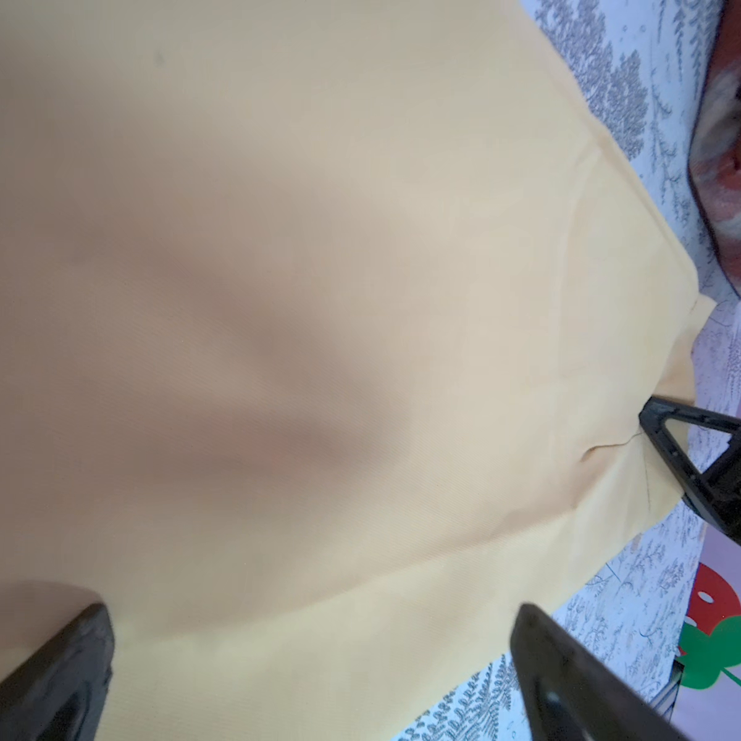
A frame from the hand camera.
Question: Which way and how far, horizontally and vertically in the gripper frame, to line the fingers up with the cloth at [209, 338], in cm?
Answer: 2.3 to the left / 5.5 up

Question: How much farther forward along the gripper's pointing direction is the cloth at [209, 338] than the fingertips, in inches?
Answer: 1.1

